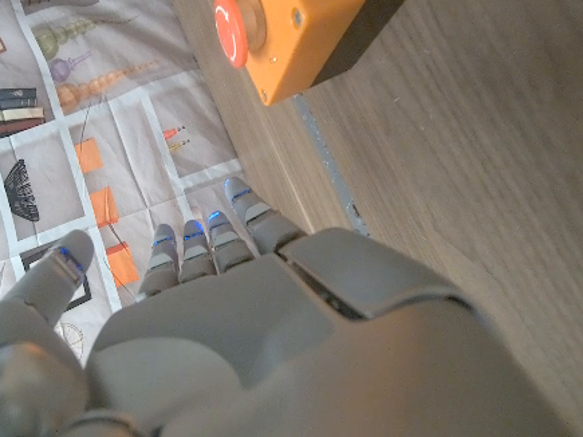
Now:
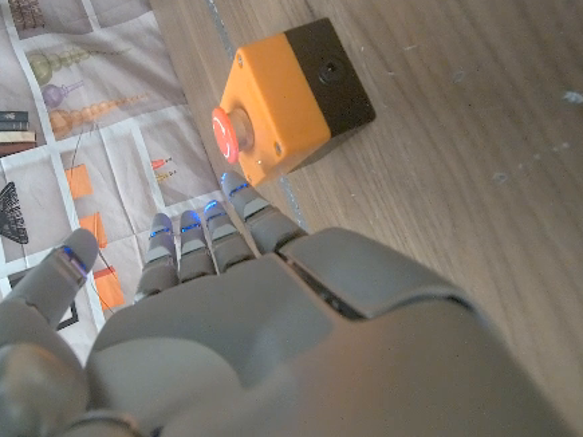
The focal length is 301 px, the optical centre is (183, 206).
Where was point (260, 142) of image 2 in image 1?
[274, 27]
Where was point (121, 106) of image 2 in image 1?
[129, 75]
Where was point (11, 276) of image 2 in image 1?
[23, 254]
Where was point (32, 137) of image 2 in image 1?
[41, 113]
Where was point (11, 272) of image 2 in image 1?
[23, 250]
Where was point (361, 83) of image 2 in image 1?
out of view
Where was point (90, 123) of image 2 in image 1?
[98, 96]
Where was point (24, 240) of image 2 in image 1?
[35, 217]
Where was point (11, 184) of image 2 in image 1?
[21, 161]
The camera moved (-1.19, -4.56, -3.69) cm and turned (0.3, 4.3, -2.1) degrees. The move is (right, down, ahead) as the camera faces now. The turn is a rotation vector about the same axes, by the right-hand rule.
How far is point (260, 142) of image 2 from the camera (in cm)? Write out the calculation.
In image 1: (274, 27)
Lens distortion: small, but non-square pixels can throw off triangulation
Depth ≈ 19.9 cm
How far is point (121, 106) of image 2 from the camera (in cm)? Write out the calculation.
In image 1: (129, 75)
Lens distortion: small, but non-square pixels can throw off triangulation
Depth ≈ 59.5 cm
